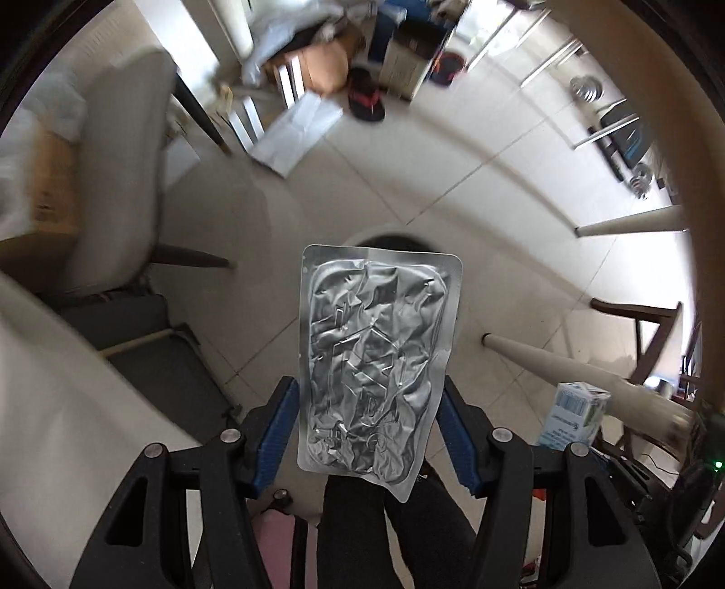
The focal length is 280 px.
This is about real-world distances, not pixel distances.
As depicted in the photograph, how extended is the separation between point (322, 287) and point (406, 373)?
0.048 meters

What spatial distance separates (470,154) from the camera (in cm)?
65.9

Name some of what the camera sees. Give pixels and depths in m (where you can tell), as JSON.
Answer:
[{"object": "round white trash bin", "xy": [363, 238], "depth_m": 0.419}, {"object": "grey chair", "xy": [123, 181]}, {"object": "white bag", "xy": [295, 136], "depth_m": 0.574}, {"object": "crumpled silver foil pouch", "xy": [379, 363], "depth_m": 0.109}]

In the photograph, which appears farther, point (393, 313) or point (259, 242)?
point (259, 242)

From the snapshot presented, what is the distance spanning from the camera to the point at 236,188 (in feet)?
1.945

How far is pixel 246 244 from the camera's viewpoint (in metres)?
0.612

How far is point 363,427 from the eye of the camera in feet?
0.370

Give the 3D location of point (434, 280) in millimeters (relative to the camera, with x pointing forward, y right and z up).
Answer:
(107, 26, 10)

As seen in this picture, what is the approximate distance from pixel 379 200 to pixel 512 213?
391 millimetres

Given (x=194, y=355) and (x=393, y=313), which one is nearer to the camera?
(x=393, y=313)

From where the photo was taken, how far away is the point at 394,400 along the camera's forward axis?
11.0 cm

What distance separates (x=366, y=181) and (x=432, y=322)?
61.2 cm

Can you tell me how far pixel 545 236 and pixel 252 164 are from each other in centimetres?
85.8

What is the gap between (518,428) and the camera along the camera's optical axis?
0.772 m

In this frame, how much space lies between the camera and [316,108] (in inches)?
22.58

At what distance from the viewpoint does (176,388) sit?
0.462 meters

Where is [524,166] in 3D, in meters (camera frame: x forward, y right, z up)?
(0.683, 0.485, 0.432)
